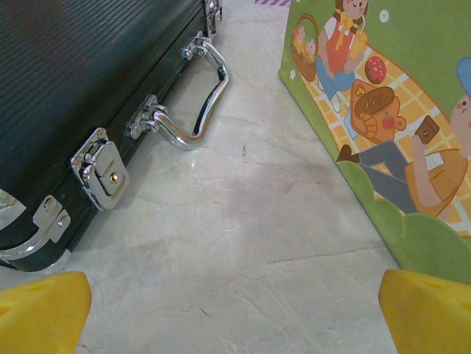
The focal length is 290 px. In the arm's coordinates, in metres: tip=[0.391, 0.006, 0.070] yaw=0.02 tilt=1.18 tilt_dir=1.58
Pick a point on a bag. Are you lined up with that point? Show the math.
Bag: pixel (378, 79)
Where the gripper would land if it went straight down: (229, 330)
Error right in the image: about 0.074 m
Error up in the image: about 0.101 m
Image right, in the arm's axes = (cos(yaw), sin(yaw)) = (cos(0.02), sin(0.02)) = (1.000, 0.020)
Image up, in the arm's axes = (-sin(yaw), cos(yaw)) = (-0.020, 1.000)
Move = error right * image right + error up * image up = 0.074 * (1.000, 0.020) + 0.101 * (-0.020, 1.000) = (0.072, 0.102) m
Goal = tip + move = (0.391, 0.006) + (0.072, 0.102) = (0.463, 0.108) m
Distance to move = sqrt(0.072^2 + 0.102^2) = 0.125 m
Lined up (within 0.02 m)? 0.125 >= 0.02, so no
